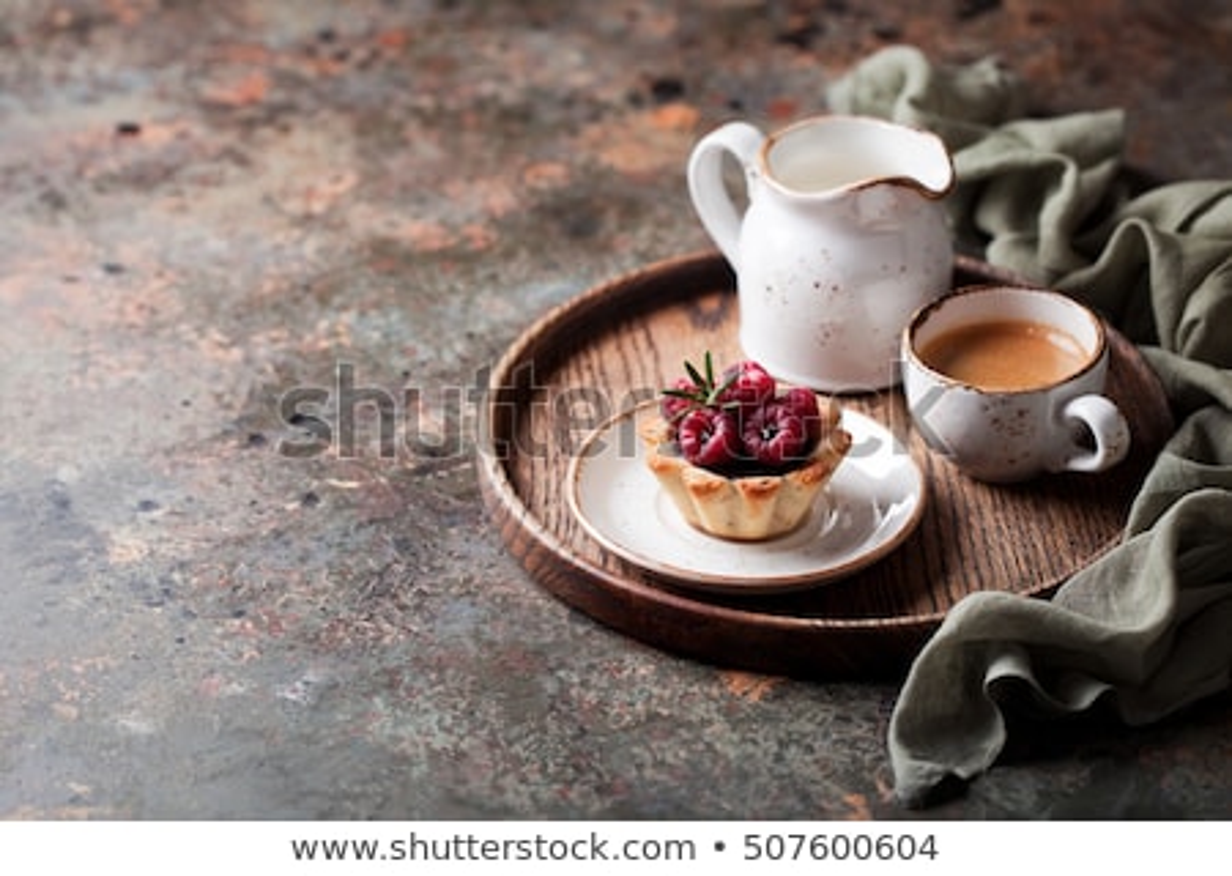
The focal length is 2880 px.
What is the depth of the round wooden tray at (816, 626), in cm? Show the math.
Endpoints: (488, 391), (1127, 518)
Physical span ≈ 25.3 cm
Apparent span = √((1127 - 488)² + (518 - 391)²) = 651 px
Depth = focal length · physical span / apparent span = 2880 · 25.3 / 651 = 111.9 cm
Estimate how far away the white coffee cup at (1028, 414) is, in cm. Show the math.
Endpoints: (907, 408), (1120, 410)
Physical span ≈ 8.3 cm
Apparent span = √((1120 - 907)² + (410 - 408)²) = 213 px
Depth = focal length · physical span / apparent span = 2880 · 8.3 / 213 = 112.2 cm
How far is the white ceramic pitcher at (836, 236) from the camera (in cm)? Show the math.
Endpoints: (824, 116), (824, 392)
Physical span ≈ 11.3 cm
Apparent span = 392 - 116 = 276 px
Depth = focal length · physical span / apparent span = 2880 · 11.3 / 276 = 117.9 cm
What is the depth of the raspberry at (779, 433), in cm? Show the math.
Endpoints: (742, 433), (816, 433)
Physical span ≈ 2.8 cm
Apparent span = 816 - 742 = 74 px
Depth = focal length · physical span / apparent span = 2880 · 2.8 / 74 = 109.0 cm
